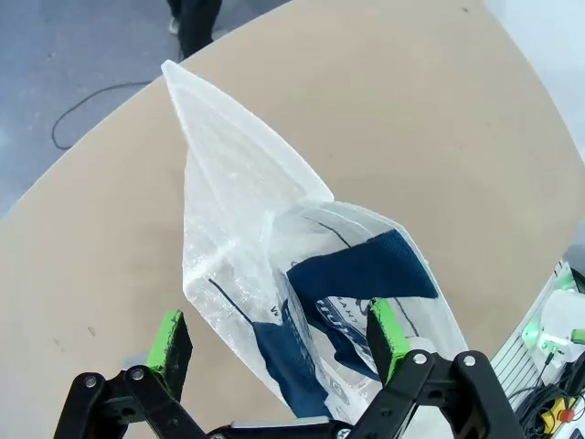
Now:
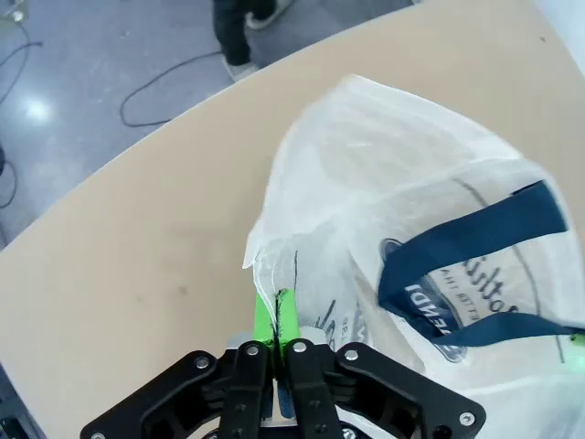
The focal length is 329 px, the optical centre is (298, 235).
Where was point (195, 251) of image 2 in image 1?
[96, 292]
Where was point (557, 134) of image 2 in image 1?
[483, 113]
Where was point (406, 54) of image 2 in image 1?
[298, 49]
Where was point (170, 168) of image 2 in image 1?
[63, 210]
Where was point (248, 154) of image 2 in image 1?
[133, 184]
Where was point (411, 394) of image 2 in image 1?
on the gripper
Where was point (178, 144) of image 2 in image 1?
[68, 184]
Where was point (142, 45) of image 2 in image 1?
[68, 64]
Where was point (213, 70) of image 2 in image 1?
[138, 82]
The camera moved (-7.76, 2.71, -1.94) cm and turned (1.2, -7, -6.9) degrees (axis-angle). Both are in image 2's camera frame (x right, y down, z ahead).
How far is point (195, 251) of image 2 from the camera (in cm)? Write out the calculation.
Match in image 1: (96, 292)
Lens distortion: too large to triangulate
Depth ≈ 37.7 cm
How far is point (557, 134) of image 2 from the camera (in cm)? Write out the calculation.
Match in image 1: (483, 113)
Lens distortion: too large to triangulate
Depth ≈ 41.9 cm
